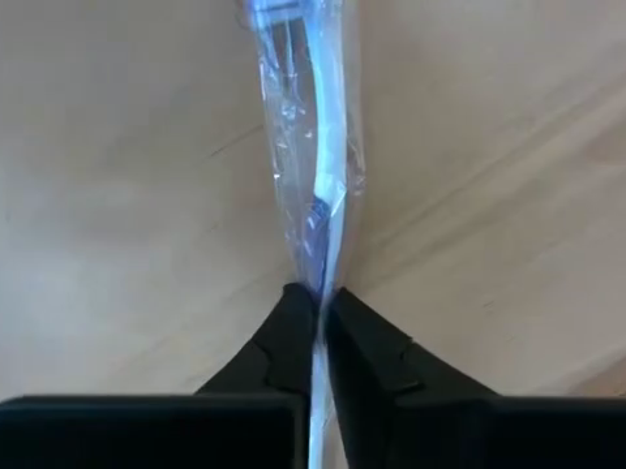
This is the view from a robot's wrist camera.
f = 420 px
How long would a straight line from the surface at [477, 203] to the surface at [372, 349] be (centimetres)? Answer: 4.5 cm
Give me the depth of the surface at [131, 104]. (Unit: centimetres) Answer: 7.8 cm
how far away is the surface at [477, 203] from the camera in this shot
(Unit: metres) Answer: 0.098 m
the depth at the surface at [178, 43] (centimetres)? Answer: 7.4 cm
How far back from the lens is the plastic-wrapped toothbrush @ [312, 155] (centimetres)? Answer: 8.8 cm
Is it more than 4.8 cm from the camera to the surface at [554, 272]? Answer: yes
